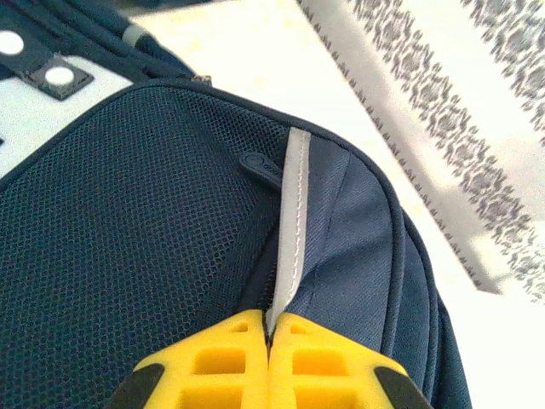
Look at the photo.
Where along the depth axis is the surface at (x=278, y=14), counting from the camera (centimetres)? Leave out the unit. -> 49.7
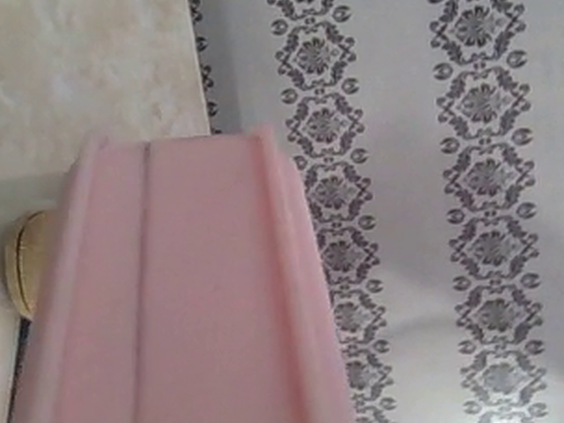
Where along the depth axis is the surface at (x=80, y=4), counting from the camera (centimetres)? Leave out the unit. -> 46.1
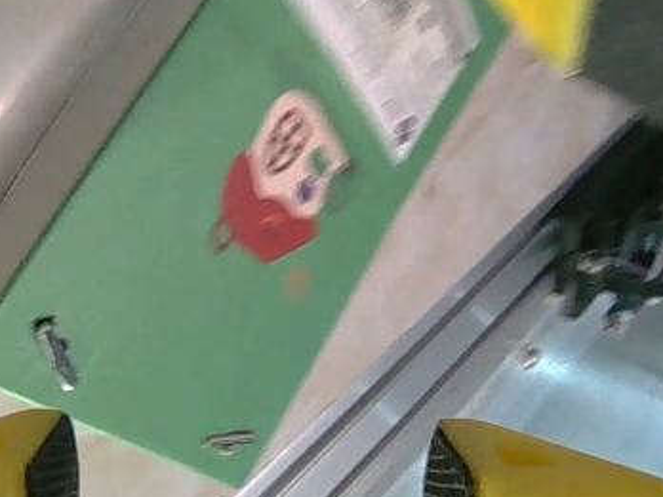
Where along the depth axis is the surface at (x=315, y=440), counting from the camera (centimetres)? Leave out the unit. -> 23.9
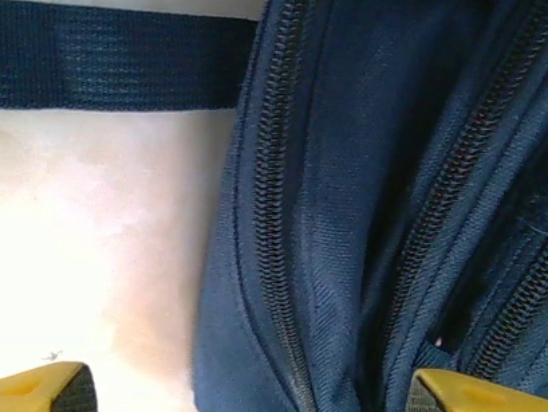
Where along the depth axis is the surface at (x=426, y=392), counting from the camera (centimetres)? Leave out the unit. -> 8.5
